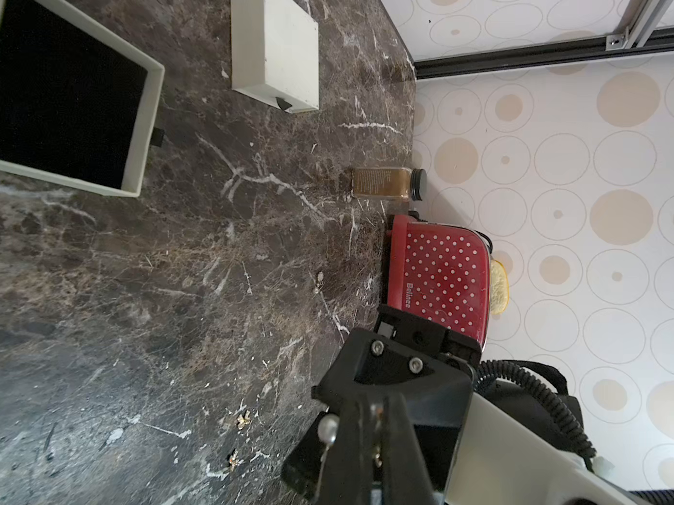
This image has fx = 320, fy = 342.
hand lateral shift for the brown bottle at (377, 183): 0.010 metres right
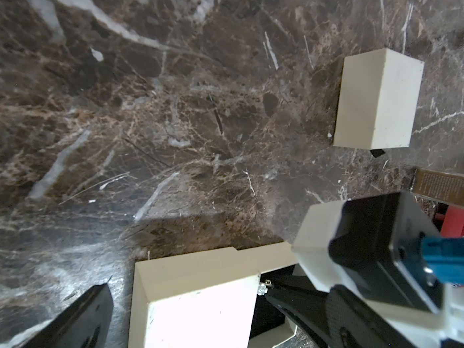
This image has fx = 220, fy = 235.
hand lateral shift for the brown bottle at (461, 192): 0.338 metres right
